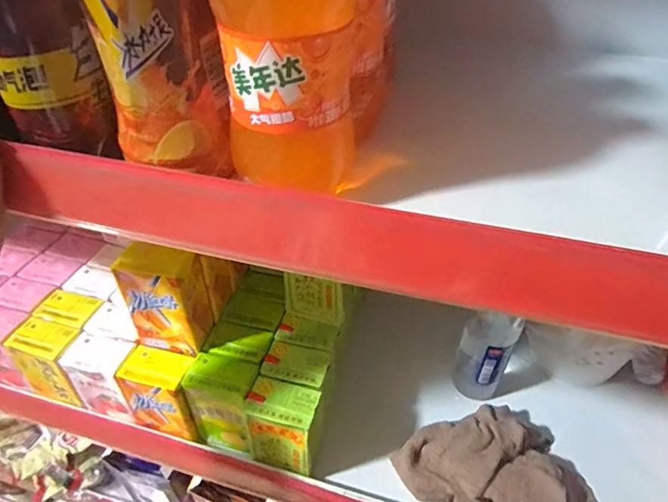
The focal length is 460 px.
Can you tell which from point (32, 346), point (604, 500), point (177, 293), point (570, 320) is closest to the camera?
point (570, 320)

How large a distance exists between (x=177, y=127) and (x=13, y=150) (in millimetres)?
95

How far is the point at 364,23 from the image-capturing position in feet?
0.768

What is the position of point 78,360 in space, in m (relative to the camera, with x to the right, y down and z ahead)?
(-0.253, 0.108, 0.453)

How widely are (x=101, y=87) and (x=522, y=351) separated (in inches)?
21.04

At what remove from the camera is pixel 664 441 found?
499 mm

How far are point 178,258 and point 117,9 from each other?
0.827ft

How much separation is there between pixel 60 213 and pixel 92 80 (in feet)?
0.254

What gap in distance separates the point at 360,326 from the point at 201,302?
22.3cm

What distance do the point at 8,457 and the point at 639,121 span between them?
3.038ft

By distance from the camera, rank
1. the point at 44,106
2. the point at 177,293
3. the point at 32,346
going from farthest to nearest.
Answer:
the point at 32,346, the point at 177,293, the point at 44,106

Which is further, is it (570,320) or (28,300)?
(28,300)

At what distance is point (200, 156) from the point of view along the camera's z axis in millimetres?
235

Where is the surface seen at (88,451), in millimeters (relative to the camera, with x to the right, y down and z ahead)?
(-369, 301, 687)

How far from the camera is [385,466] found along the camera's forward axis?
1.554ft

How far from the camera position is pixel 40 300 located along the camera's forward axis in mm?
512

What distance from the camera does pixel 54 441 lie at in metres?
0.687

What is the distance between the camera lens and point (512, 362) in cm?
57.9

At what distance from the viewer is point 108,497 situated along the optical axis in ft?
2.427

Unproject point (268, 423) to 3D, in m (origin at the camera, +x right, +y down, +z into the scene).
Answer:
(-0.060, 0.157, 0.418)

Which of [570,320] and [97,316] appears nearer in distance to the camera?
[570,320]

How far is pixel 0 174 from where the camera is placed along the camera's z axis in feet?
0.814
